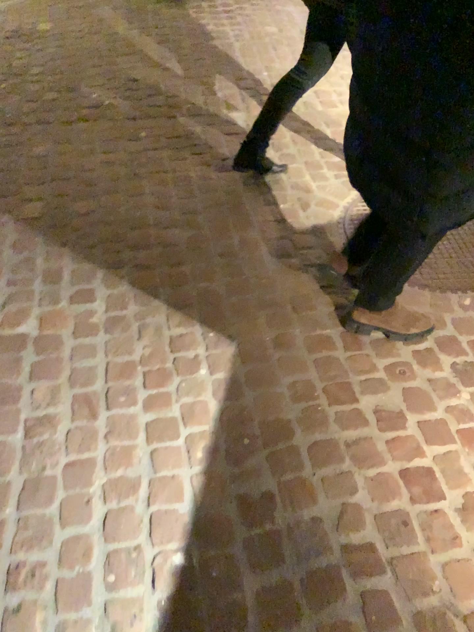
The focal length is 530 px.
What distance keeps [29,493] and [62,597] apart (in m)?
0.28

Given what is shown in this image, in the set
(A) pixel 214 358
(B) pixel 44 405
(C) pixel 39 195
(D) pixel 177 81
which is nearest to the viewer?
(B) pixel 44 405

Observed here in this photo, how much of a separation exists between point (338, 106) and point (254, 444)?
2.19 meters

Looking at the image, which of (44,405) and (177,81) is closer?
(44,405)

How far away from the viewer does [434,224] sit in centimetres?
127

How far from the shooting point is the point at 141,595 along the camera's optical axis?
1.19 metres

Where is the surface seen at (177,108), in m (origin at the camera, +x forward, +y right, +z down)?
(2.86, -0.32, -1.09)

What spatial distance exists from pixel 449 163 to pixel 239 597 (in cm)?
106

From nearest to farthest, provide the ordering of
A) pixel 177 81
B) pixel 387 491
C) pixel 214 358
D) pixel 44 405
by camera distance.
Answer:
pixel 387 491 < pixel 44 405 < pixel 214 358 < pixel 177 81

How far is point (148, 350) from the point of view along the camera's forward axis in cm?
170

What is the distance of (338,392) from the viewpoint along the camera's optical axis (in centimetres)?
160

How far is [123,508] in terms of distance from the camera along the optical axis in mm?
1329

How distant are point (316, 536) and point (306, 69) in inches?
69.2

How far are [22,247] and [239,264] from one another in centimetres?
84

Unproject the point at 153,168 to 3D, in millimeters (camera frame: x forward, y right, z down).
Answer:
(2447, -385, -657)

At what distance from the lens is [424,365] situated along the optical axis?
1668 mm

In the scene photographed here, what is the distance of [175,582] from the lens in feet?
4.00

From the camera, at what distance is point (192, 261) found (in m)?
2.00

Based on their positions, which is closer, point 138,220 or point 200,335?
point 200,335

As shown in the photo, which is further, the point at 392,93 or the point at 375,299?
the point at 375,299

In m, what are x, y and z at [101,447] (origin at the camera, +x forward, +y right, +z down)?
(1.45, -0.37, 0.38)

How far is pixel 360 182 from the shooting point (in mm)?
1291

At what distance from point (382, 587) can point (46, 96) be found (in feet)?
9.29
